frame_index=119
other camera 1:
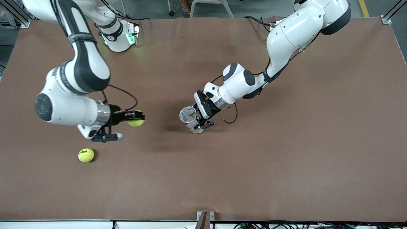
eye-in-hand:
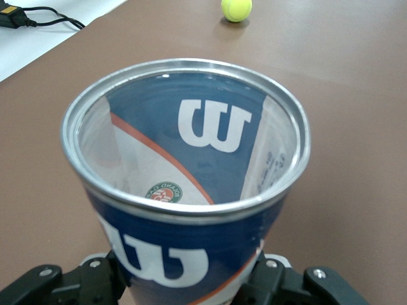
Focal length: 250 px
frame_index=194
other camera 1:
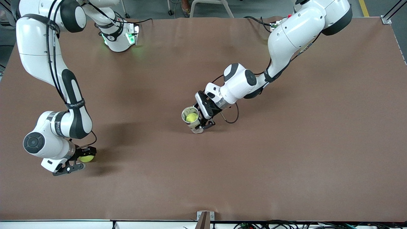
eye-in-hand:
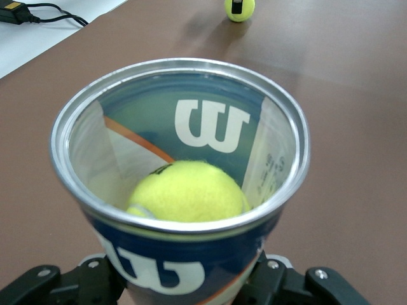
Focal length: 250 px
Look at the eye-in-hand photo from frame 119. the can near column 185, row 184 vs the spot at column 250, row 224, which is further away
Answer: the can near column 185, row 184
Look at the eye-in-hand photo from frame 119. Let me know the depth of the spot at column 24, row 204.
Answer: about 27.9 cm
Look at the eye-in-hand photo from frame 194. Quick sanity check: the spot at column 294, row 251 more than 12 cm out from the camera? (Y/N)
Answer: Y
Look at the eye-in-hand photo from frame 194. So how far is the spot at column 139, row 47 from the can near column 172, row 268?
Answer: about 48.6 cm
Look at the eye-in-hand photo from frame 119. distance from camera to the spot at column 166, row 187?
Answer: about 15.7 cm
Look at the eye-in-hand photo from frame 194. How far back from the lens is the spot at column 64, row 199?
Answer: about 28.1 cm
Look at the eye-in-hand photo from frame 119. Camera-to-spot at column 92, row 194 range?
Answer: about 7.4 cm
